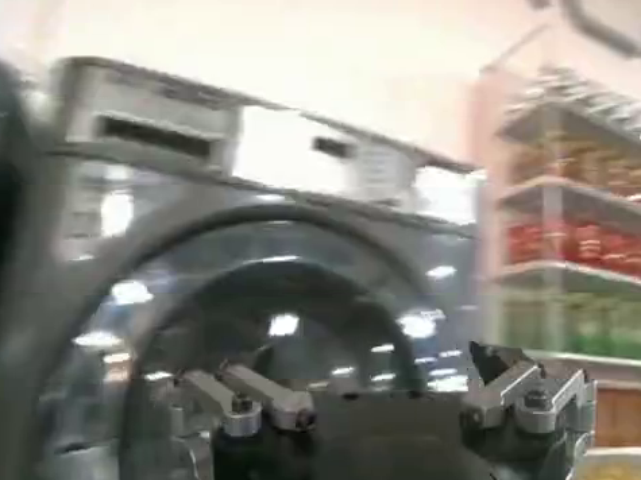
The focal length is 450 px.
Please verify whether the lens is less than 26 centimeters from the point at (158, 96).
no

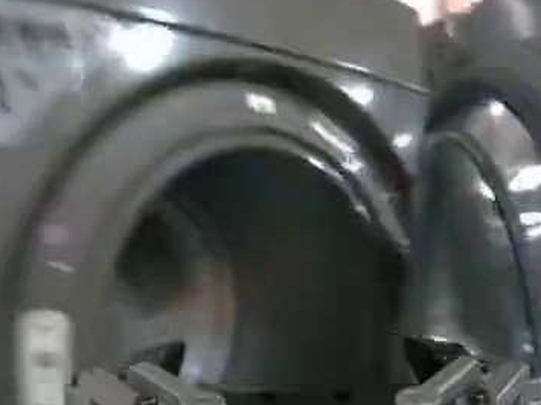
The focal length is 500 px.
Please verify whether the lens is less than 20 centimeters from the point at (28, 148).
no

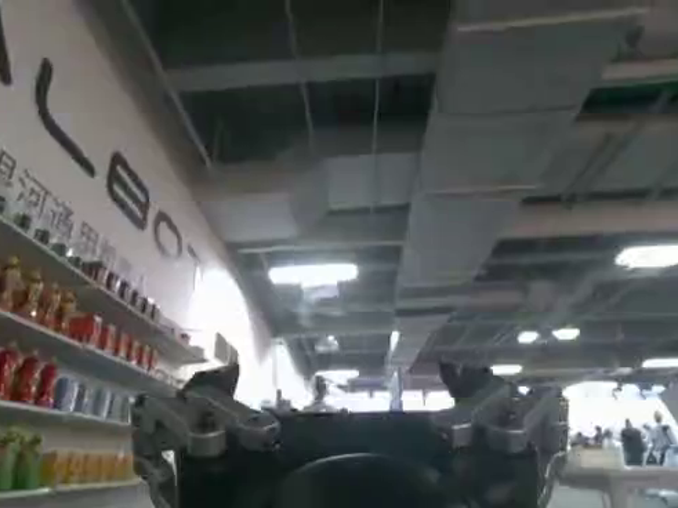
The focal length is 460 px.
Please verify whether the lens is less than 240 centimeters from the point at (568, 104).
no

